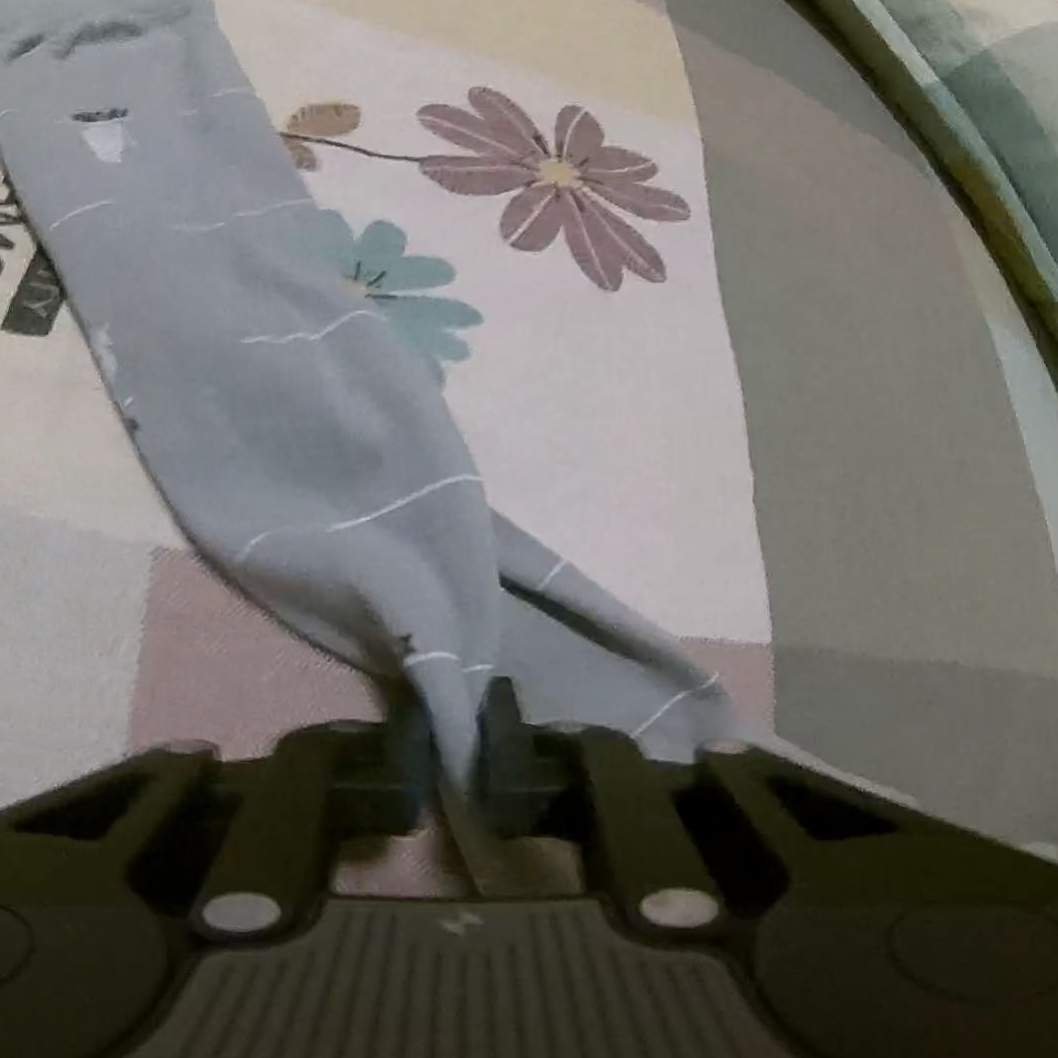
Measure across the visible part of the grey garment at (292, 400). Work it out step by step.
Physical size ~ 6.3 cm
Opposite edges: (164, 495), (390, 328)
Apparent size = sqrt((390 - 164)**2 + (495 - 328)**2) = 281 px
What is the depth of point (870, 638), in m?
0.234
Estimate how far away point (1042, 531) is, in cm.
33.0
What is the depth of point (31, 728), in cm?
13.0
